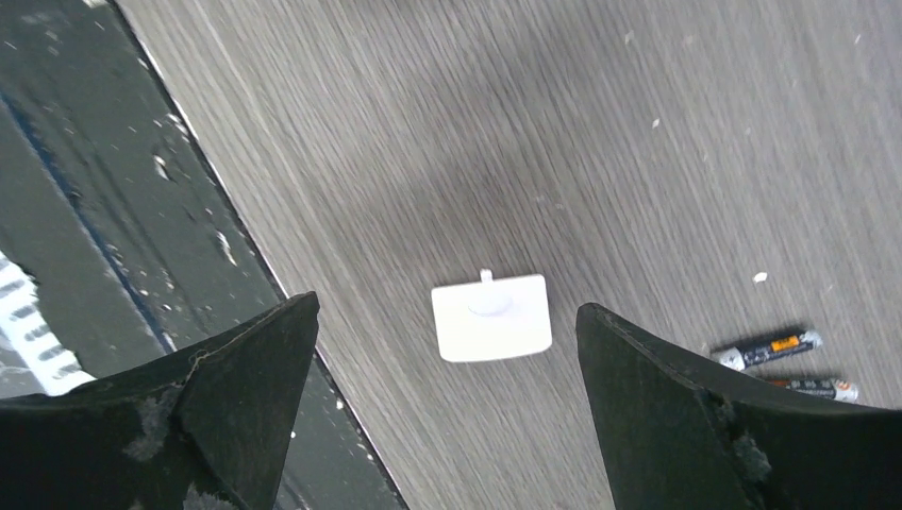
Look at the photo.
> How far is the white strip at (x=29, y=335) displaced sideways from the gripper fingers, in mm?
Left by 193 mm
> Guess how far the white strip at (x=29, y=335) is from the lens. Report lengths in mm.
210 mm
